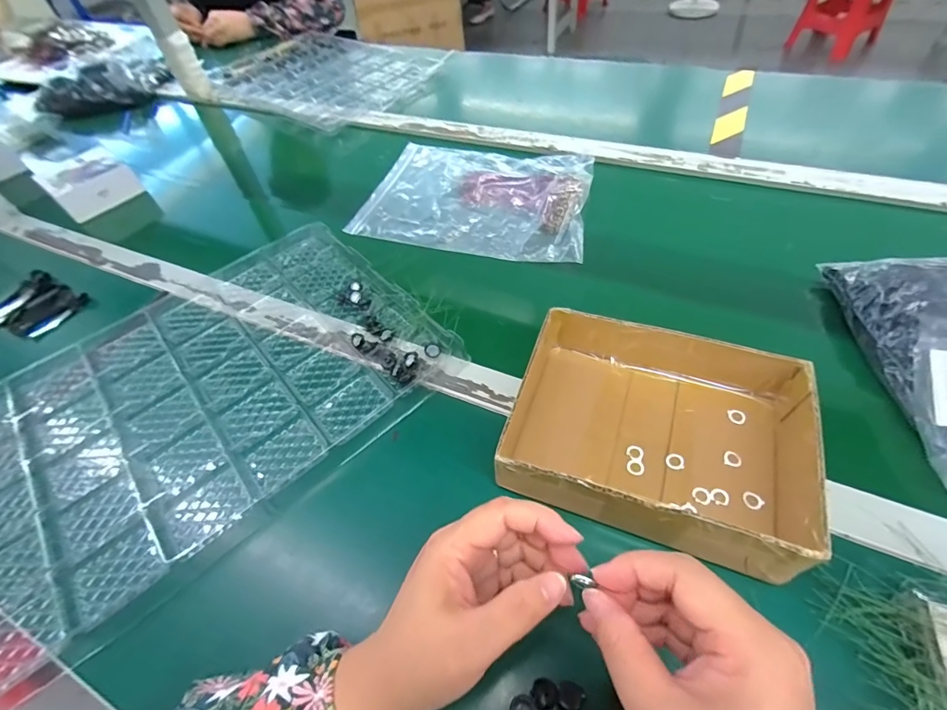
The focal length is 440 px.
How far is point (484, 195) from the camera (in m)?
0.593
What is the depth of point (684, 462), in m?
0.315
